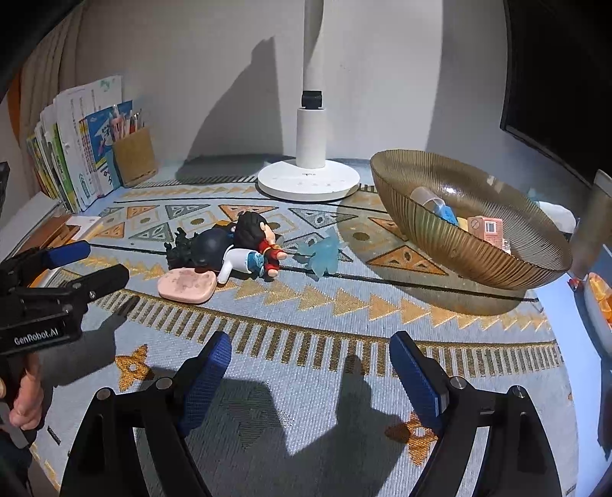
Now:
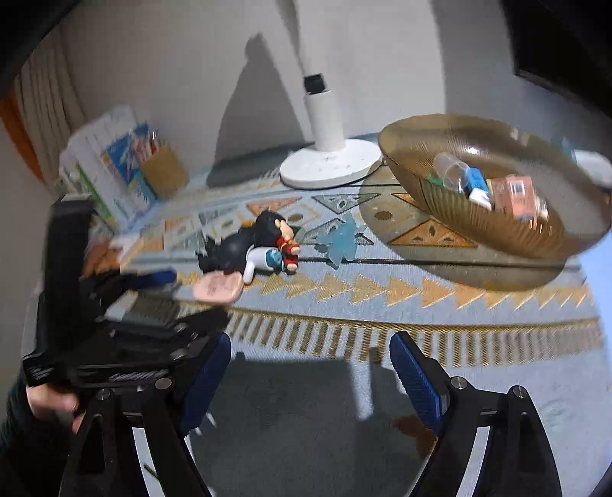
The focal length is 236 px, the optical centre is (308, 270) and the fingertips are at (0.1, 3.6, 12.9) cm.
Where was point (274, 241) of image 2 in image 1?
[256, 244]
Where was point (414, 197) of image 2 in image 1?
[397, 221]
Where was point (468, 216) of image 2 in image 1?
[451, 242]
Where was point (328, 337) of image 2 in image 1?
[312, 347]
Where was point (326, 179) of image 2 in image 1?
[305, 194]
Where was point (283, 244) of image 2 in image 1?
[266, 248]
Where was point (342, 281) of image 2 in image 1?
[323, 293]
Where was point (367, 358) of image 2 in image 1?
[352, 369]
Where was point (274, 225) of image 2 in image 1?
[259, 227]
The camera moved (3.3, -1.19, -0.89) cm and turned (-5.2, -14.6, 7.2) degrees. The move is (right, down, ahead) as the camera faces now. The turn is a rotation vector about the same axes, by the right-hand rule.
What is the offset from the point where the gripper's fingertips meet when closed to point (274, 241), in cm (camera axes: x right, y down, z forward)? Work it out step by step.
Same point in image 1: (256, 244)
Lens distortion: small
Corrected for the turn = (256, 244) rotated by (5.2, 14.6, -7.2) degrees = (312, 226)
Shift in x = 312 − 274 = 38 px
Pixels from centre = 312 − 308 = 4 px
Depth = (focal length × move right − pixels from centre × move ahead) ÷ shift = (236 × 3.3 − 4 × (-0.89)) ÷ 38 = (778.8 − (-3.56)) ÷ 38 = 782.36 ÷ 38 = 20.6 cm
Right of the camera = (x − centre x) × depth ÷ focal length = (274 − 308) × 20.6 ÷ 236 = -3.0 cm
Down from the camera = (y − centre y) × depth ÷ focal length = (241 − 270) × 20.6 ÷ 236 = -2.5 cm
Offset = (right, down, depth) − fingertips = (-3.0, -2.5, 20.6) − (0.1, 3.6, 12.9) = (-3.1, -6.1, 7.7) cm
Between the fingers? no
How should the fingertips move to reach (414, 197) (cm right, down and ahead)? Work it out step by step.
Same point in image 1: (397, 221)
Lens distortion: too large to triangulate
Estimated depth ≈ 17.2 cm
Right of the camera ≈ 8.7 cm
Down from the camera ≈ -5.9 cm
Offset = (right, down, depth) − fingertips = (8.7, -5.9, 17.2) − (0.1, 3.6, 12.9) = (8.6, -9.5, 4.3) cm
Between the fingers? no
